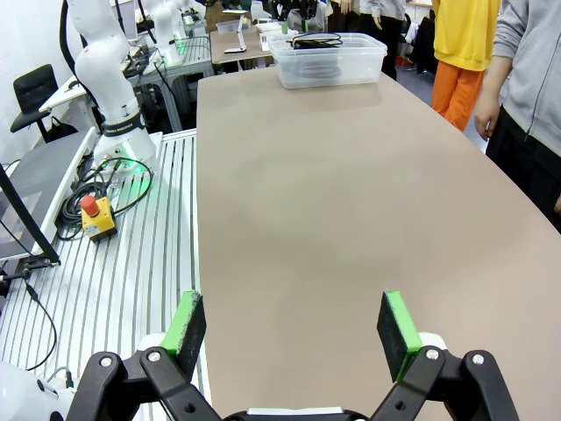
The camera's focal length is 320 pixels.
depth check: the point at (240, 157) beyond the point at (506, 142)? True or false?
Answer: False
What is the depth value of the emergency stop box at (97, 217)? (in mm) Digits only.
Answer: 654
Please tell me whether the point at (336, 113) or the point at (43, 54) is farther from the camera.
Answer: point at (43, 54)
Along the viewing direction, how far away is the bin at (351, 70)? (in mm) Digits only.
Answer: 814
